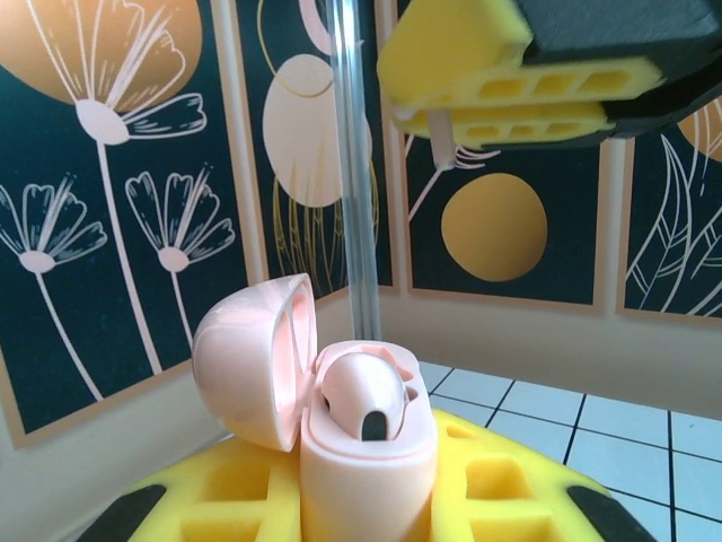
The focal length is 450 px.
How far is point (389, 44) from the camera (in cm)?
11.3
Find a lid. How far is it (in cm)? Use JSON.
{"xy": [254, 344], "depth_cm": 6.3}
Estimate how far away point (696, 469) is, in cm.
47.8
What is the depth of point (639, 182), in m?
0.610
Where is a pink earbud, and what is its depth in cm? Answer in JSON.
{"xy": [364, 394], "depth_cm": 6.2}
